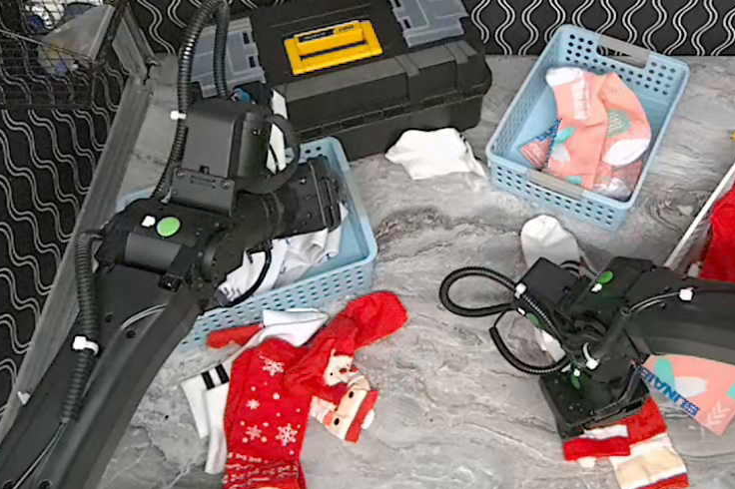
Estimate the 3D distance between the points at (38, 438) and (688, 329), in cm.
44.6
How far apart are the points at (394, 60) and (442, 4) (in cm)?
12.8
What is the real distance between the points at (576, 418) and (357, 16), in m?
0.583
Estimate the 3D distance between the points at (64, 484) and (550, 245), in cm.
65.5
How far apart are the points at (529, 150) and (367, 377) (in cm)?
39.7
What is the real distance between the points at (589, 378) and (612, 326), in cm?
13.1
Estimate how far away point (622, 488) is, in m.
0.815
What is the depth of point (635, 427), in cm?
85.0
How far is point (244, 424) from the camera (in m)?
0.834
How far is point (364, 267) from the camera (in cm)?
91.6
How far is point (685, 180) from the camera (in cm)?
109.2
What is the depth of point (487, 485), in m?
0.823
